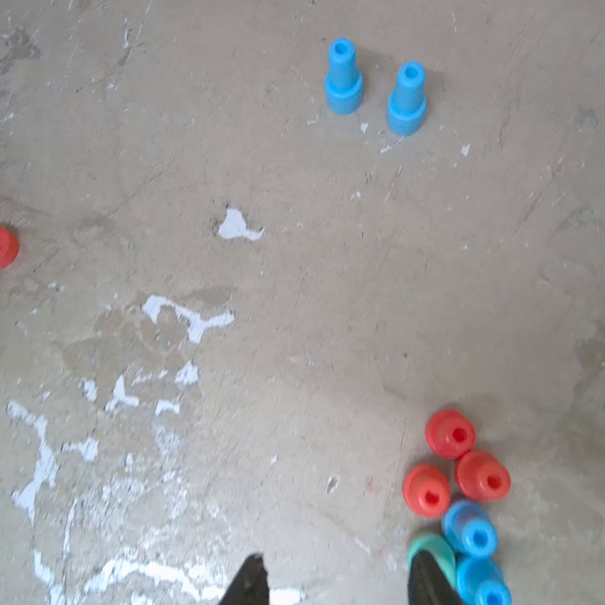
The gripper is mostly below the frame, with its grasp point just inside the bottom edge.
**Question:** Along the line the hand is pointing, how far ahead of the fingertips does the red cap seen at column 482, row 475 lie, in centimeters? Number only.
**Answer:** 9.4

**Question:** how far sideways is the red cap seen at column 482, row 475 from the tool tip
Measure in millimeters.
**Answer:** 74 to the right

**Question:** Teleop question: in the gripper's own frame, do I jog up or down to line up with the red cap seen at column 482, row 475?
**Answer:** down

